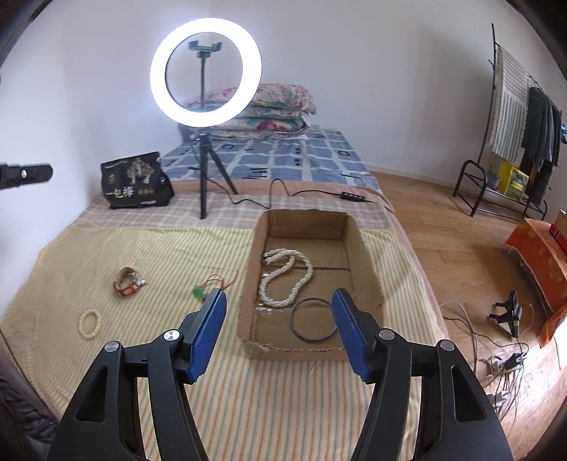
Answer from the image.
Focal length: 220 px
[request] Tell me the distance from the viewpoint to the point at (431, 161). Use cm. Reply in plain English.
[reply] The distance from the camera to the point at (431, 161) is 146.5cm.
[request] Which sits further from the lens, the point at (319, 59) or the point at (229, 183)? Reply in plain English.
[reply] Checking the point at (229, 183) against the point at (319, 59), the farther from the camera turns out to be the point at (319, 59).
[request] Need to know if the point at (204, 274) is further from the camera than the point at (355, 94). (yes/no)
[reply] No.
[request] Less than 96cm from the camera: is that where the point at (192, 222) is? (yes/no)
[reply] Yes.
